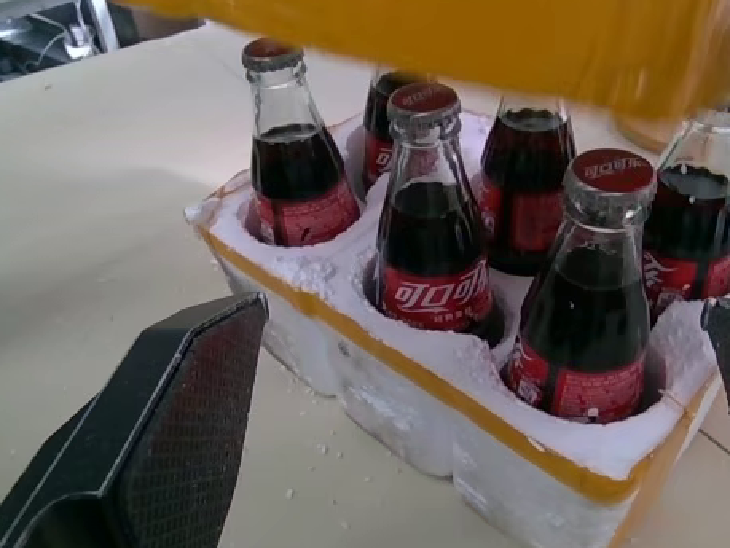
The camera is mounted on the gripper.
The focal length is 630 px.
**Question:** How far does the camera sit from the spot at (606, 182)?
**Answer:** Approximately 19.4 cm

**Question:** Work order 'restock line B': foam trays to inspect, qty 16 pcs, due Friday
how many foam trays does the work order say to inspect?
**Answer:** 16 pcs

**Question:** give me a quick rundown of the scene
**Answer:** Glass bottles of dark soda with red labels sit in a worn white foam holder on a pale surface. Black gripper fingers show at the left and right edges, and a blurry orange-yellow object covers part of the top. There are small white crumbs scattered on the surface near the holder.

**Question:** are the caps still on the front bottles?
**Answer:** Yes, they're still capped.

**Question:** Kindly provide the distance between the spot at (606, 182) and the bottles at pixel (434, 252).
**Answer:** Approximately 8.2 cm

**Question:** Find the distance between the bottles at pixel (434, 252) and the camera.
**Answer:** Approximately 25.7 cm

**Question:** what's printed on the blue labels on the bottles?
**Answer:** The labels are red, not blue, with white Chinese lettering on them.

